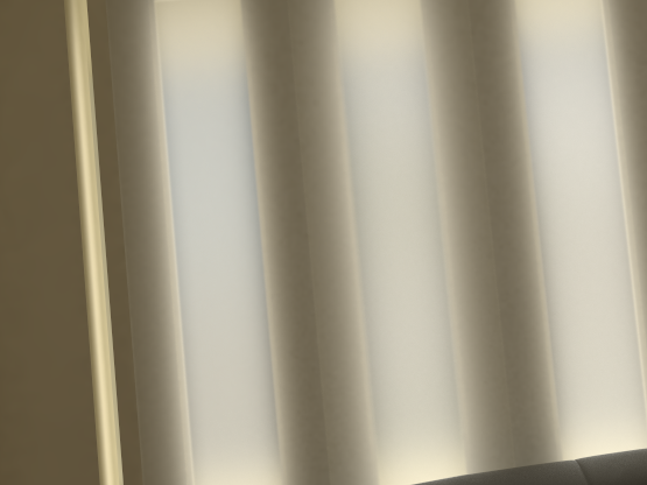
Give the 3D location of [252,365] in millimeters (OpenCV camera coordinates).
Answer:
(-211, 367, 3088)

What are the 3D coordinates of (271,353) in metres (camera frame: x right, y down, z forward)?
(-0.16, 0.33, 3.09)

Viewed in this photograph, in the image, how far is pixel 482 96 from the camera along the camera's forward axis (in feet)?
10.2

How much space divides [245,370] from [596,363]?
1.04 m

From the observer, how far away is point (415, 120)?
3122mm

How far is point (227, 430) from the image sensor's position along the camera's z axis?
10.1ft

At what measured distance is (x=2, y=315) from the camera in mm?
3160

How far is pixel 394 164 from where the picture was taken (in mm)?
3115

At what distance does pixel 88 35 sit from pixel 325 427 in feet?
6.69

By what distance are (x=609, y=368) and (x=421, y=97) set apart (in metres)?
0.99

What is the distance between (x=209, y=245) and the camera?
3.13m

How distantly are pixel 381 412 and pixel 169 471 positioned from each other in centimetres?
65

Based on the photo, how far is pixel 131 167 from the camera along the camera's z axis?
3158mm

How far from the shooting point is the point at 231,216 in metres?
3.13

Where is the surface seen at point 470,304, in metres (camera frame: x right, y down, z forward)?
(0.44, 0.19, 3.07)

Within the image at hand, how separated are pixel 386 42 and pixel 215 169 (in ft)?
2.12

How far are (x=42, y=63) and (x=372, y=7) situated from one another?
40.4 inches

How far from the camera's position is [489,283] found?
10.1 ft
